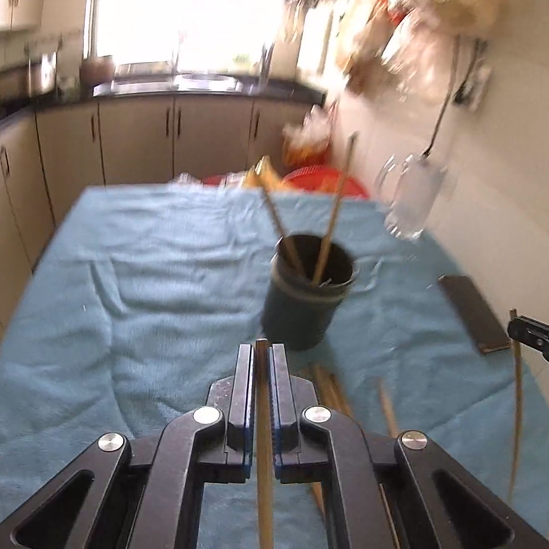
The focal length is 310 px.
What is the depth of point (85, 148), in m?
1.274
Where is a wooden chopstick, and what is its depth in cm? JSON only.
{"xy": [515, 345], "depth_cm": 20.6}
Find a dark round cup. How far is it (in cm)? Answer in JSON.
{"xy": [299, 309], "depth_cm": 29.0}
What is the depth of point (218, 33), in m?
1.507
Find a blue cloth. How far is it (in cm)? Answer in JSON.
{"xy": [142, 299], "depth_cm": 35.1}
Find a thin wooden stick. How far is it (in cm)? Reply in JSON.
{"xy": [293, 257], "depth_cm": 30.3}
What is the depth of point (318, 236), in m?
0.321
